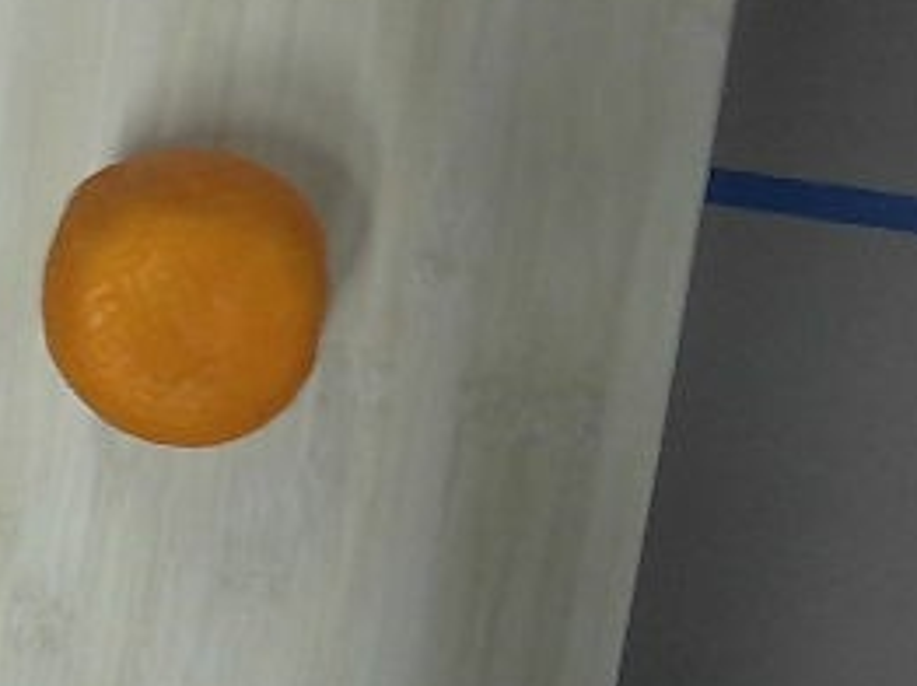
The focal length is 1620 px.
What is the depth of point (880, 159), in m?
0.437
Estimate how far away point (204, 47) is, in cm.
43.1
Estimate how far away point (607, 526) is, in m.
0.444
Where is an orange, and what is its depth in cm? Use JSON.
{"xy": [187, 278], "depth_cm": 37.1}
